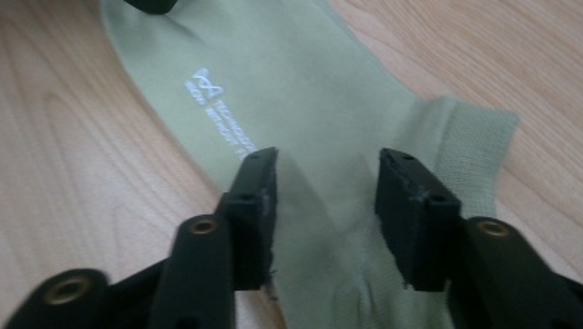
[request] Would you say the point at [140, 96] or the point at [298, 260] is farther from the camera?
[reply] point at [140, 96]
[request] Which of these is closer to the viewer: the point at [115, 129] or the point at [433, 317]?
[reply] point at [433, 317]
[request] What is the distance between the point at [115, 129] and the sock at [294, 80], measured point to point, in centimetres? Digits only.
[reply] 7.5
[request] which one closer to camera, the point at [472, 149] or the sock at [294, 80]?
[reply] point at [472, 149]
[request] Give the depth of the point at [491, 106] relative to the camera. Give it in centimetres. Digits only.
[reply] 12.5
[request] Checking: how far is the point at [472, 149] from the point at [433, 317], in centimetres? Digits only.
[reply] 4.6
